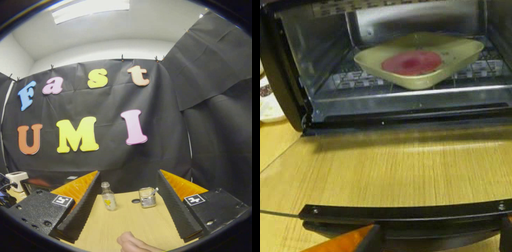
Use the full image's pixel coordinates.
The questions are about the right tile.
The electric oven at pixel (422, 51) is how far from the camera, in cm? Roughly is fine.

33 cm.

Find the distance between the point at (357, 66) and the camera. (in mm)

355 mm.

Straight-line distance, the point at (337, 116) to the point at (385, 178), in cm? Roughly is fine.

10 cm.

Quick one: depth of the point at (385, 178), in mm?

260 mm.

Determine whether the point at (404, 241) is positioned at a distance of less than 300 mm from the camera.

Yes.

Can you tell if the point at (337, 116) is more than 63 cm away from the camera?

No.

